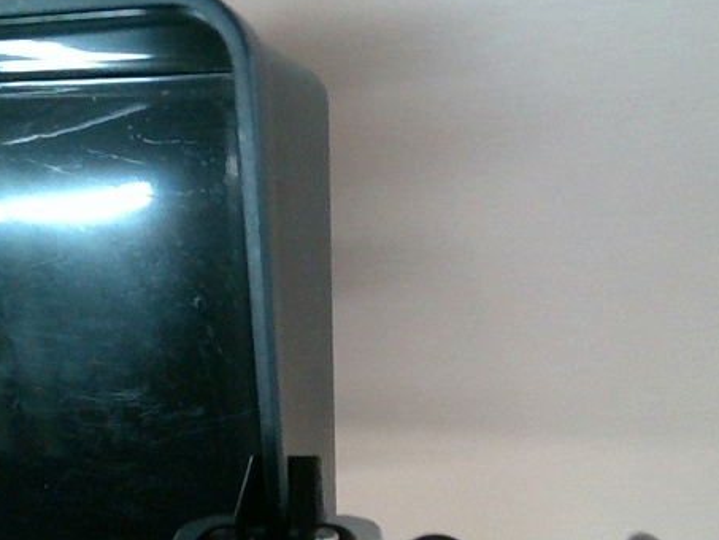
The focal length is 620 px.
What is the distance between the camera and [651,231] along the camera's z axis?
310 millimetres

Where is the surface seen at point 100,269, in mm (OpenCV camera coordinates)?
(-90, 0, 210)

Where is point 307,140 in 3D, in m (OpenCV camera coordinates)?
(-0.012, -0.030, 0.142)

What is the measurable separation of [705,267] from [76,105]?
29.5 cm

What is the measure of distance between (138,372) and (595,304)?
0.231 meters

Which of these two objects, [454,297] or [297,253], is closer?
[297,253]

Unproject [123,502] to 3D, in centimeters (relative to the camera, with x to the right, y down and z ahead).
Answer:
(-9.2, 9.1, 23.5)

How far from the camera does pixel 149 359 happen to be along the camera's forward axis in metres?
0.217

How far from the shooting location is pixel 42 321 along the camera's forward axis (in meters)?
0.220

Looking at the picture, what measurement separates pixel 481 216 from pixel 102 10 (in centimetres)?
23.6

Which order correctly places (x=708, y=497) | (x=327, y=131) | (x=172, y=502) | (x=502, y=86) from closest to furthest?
(x=327, y=131)
(x=172, y=502)
(x=502, y=86)
(x=708, y=497)

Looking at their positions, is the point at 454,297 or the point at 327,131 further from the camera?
the point at 454,297

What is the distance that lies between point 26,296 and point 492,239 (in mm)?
217

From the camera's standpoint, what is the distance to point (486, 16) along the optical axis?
28.1 cm

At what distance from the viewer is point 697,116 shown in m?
0.288

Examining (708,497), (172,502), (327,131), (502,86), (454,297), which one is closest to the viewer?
(327,131)

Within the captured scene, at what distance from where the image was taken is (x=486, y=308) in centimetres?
33.5

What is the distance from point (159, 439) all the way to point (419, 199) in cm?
17.1

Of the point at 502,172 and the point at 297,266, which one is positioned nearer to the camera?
the point at 297,266

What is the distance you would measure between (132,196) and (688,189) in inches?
10.00

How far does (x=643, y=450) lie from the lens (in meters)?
0.357

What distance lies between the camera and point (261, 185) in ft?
0.359

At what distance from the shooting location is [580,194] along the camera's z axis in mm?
307
